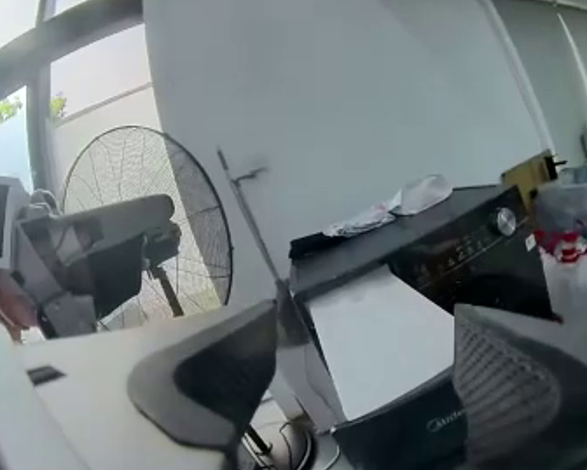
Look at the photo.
<question>The washer at (469, 248): more than 8 inches from the lens or not?</question>
<answer>Yes.</answer>
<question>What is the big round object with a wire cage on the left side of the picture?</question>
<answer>A fan</answer>
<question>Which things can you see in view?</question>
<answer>Fan, washing machine, gripper fingers, window, wall, crumpled pale item</answer>
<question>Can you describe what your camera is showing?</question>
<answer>Two dark gripper fingers are in front of a dark washing machine with a crumpled pale item on top, beside a large fan near a window.</answer>
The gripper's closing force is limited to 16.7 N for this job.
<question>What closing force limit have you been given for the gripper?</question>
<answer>16.7 N</answer>
